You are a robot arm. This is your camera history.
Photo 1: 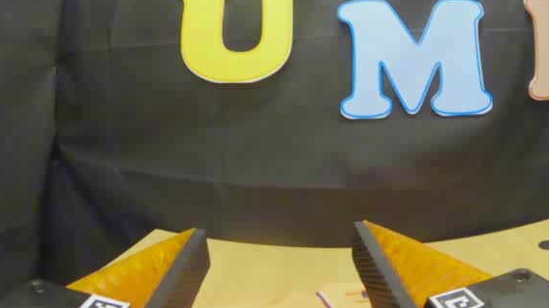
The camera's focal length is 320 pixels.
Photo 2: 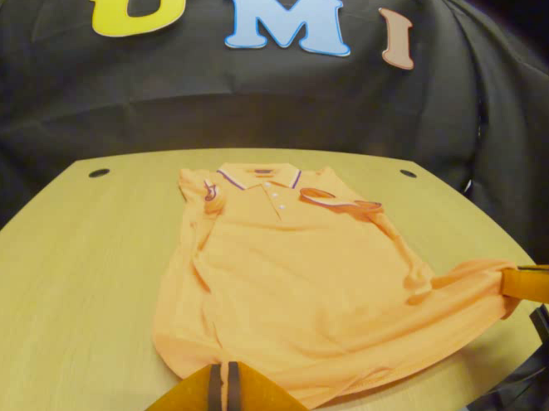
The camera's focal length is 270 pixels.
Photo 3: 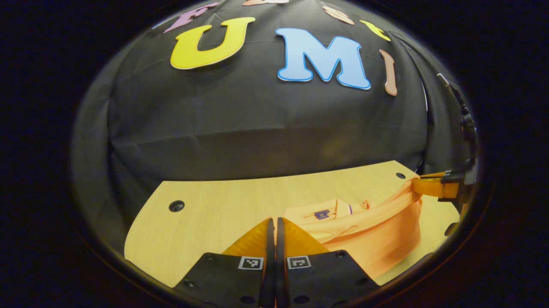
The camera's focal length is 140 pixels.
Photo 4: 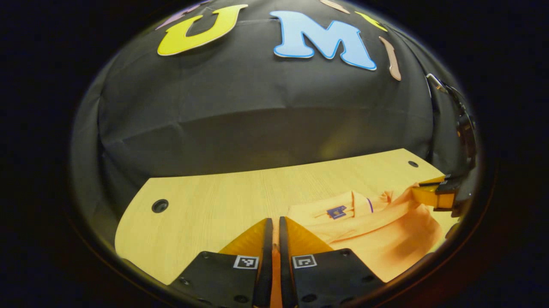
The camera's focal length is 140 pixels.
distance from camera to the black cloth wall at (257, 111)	13.0 inches
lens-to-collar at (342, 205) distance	9.2 inches
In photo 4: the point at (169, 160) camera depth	14.0 inches
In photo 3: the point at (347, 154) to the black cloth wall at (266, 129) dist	13.3 inches
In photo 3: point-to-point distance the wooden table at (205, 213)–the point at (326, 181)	15.4 inches
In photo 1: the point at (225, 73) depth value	27.9 inches
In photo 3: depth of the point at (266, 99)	15.1 inches
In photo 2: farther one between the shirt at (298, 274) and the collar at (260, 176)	the collar
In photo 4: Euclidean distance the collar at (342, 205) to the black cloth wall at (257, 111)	12.5 inches
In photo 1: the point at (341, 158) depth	27.6 inches
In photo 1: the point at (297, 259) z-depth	26.8 inches
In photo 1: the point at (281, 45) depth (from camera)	26.6 inches
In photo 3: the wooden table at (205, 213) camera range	12.0 inches
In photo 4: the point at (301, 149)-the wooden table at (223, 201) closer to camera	the wooden table at (223, 201)
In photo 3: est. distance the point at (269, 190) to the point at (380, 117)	22.1 inches
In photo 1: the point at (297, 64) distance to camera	26.6 inches
